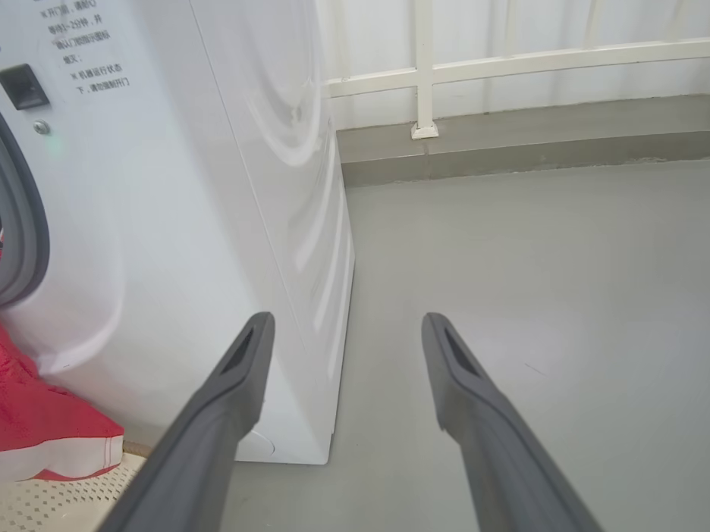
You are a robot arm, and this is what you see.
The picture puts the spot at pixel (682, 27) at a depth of 962 mm.
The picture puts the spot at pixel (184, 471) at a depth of 58 mm.
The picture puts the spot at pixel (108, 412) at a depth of 404 mm.
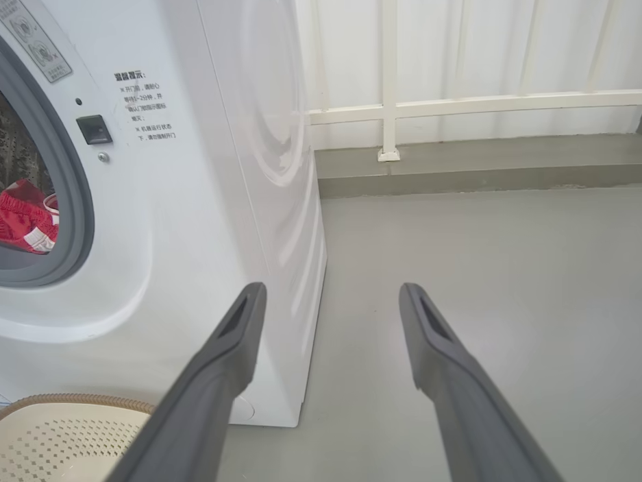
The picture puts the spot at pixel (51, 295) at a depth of 406 mm.
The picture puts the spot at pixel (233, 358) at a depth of 79 mm.
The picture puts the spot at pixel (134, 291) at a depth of 365 mm.
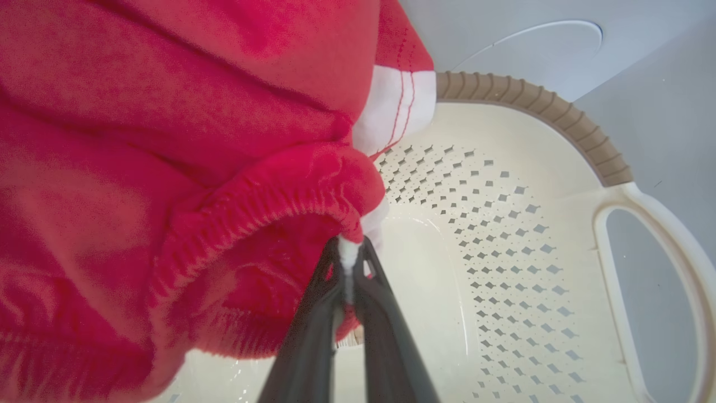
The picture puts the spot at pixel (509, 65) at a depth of 215 mm.
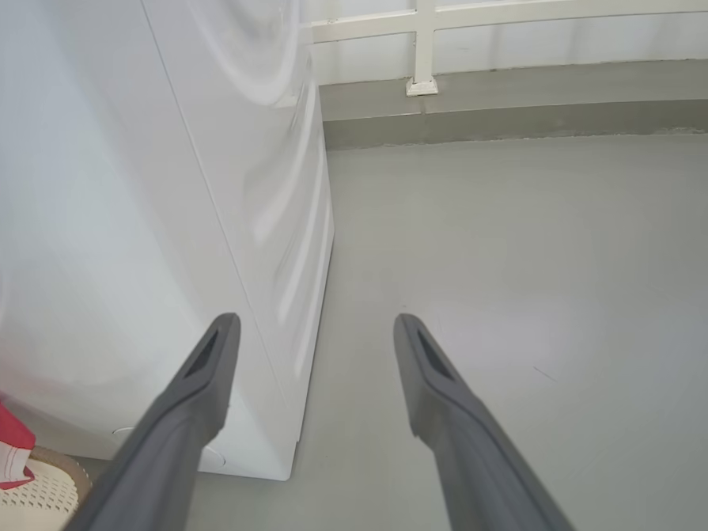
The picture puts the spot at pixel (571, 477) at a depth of 413 mm.
